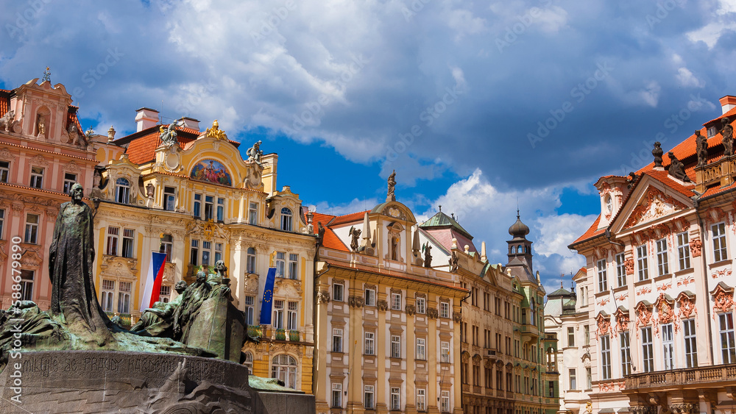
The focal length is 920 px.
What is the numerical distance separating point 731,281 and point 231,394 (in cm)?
2142

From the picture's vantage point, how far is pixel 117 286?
1603 inches

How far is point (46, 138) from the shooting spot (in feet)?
130

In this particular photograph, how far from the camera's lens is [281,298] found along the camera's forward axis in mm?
46188

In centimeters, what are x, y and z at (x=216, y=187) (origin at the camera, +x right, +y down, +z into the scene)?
(-743, -94, 4522)

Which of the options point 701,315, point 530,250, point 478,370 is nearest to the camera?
point 701,315

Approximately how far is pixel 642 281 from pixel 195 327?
23.3m

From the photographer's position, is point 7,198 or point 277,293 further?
point 277,293

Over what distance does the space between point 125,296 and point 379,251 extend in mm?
15751

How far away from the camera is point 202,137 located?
45.2 meters

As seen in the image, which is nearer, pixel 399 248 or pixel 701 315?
pixel 701 315

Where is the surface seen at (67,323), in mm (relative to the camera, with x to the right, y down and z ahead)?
(-4795, 1866, 14672)

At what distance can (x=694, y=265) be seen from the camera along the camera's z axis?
107 ft

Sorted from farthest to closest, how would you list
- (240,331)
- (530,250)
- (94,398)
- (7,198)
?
(530,250) → (7,198) → (240,331) → (94,398)

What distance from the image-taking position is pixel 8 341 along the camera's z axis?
14.0 metres

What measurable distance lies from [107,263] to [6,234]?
178 inches

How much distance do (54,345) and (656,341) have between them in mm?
25568

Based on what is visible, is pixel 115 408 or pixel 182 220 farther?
pixel 182 220

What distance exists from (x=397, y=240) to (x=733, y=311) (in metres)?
24.9

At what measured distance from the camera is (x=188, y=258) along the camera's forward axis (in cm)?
4328

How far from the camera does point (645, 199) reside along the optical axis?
35.6m

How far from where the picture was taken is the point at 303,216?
49.9 metres

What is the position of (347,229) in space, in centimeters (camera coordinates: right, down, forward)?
(-119, 134, 5394)
